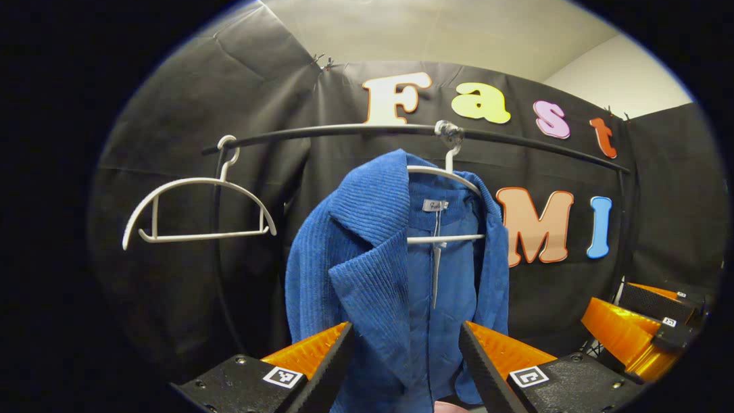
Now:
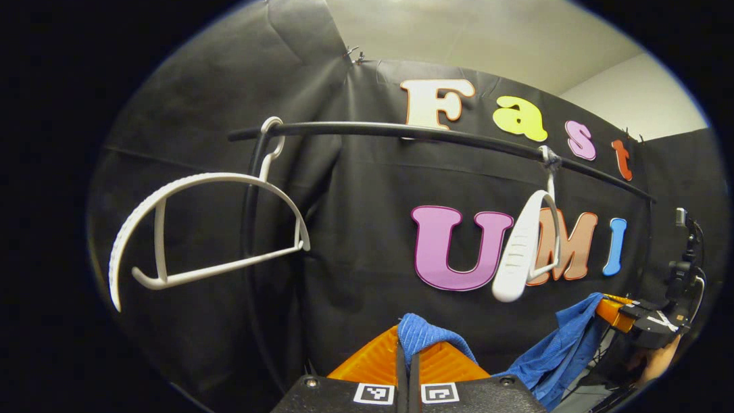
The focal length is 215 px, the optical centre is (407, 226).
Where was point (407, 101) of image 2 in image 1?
[368, 99]
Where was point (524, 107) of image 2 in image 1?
[485, 91]
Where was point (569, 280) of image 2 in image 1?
[546, 263]
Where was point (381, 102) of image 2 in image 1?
[346, 103]
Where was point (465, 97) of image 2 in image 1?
[422, 89]
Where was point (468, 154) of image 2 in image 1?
[424, 142]
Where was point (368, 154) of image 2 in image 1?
[336, 151]
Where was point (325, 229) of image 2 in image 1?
[299, 220]
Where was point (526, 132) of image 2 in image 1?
[486, 115]
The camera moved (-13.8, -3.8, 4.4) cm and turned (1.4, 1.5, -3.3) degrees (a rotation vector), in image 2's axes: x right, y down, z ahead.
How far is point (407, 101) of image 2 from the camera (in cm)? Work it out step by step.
Match in image 1: (368, 99)
Lens distortion: too large to triangulate
Depth ≈ 67.8 cm
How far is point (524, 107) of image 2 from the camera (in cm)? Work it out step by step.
Match in image 1: (485, 91)
Lens distortion: too large to triangulate
Depth ≈ 65.9 cm
